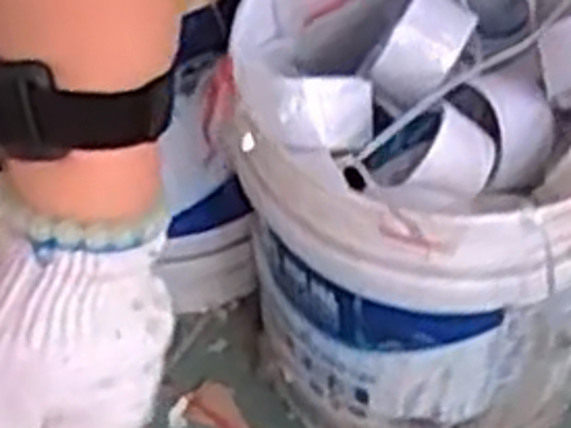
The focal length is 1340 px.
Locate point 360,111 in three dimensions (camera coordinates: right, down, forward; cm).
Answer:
(5.2, -7.2, 94.0)

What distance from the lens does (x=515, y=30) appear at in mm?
1013

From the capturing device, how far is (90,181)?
0.472 m

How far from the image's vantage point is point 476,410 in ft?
3.373

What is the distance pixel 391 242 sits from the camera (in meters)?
0.829

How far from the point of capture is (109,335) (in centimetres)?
49.5

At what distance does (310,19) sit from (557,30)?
0.630 ft

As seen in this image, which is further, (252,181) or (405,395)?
(405,395)

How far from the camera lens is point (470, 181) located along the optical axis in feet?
2.865

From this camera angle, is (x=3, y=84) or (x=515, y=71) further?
(x=515, y=71)

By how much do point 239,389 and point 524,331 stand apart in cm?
32.7

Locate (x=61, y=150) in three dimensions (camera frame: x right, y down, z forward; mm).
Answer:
(-77, -22, 468)

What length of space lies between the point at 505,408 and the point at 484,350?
103mm

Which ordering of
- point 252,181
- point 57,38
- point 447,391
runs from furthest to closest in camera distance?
point 447,391, point 252,181, point 57,38

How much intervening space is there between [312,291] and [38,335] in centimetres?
47.7

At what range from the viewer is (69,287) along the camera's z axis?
485mm

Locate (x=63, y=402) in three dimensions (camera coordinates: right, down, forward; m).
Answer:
(-0.080, 0.068, 0.494)

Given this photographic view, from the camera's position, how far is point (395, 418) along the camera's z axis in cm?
104.2

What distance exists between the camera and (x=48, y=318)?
0.488 m

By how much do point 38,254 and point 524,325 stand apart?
521 millimetres

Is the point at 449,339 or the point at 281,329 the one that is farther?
the point at 281,329

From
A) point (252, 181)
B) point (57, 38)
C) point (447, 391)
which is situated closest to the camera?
point (57, 38)

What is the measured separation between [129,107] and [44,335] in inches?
3.55
